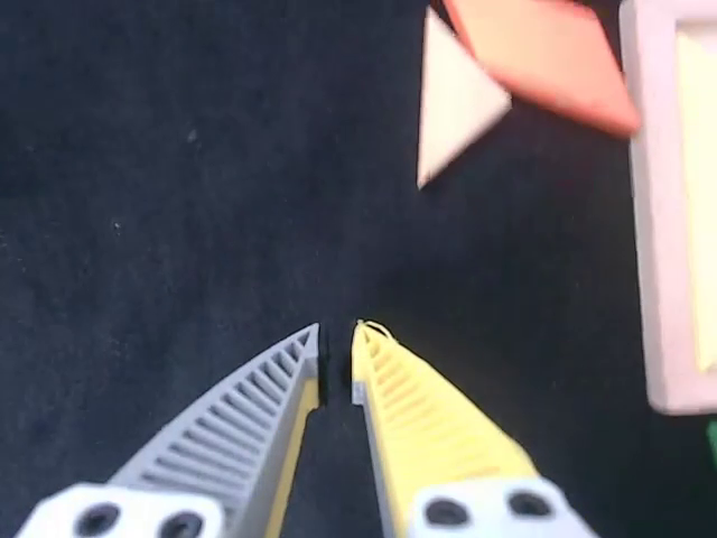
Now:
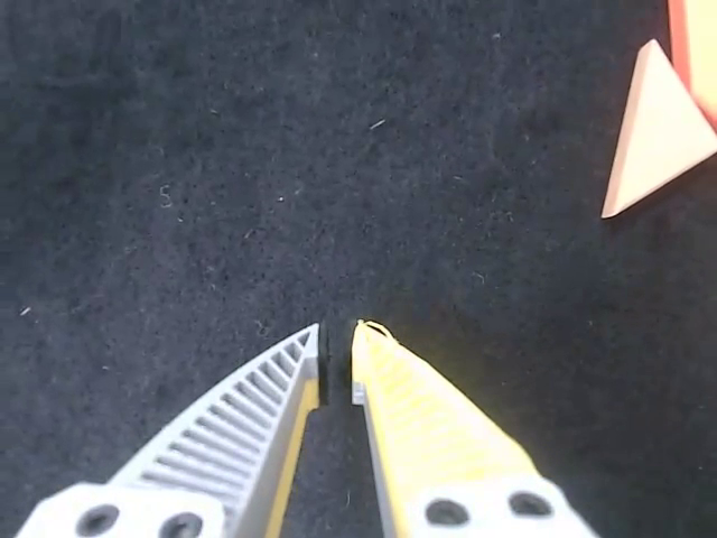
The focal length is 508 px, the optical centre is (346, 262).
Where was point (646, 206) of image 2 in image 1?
[460, 168]
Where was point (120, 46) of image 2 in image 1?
out of view
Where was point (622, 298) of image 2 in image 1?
[454, 259]
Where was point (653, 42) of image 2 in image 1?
[433, 10]
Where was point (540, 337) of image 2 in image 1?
[386, 311]
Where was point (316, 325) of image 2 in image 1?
moved
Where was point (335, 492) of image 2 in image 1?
hidden
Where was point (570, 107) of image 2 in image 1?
[371, 88]
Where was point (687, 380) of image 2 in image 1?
[529, 322]
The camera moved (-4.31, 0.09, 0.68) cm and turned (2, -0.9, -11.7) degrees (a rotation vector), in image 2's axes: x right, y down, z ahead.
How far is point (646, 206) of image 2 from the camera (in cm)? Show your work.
In image 1: (460, 168)
Lens distortion: small
With the camera's turn undone = (460, 168) rotated by (-2, 0.9, 11.7) degrees = (483, 212)
Shift in x = 483 − 646 = -163 px
Pixels from centre = 483 − 346 = 137 px
Depth = (focal length × move right − pixels from centre × move ahead) / shift = (508 × (-4.31) − 137 × 0.68) / (-163) = (-2189.48 − 93.16) / (-163) = -2282.64 / (-163) = 14.0 cm
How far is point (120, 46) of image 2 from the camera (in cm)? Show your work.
In image 1: out of view, so can't triangulate
Depth by eye ≈ 14.5 cm
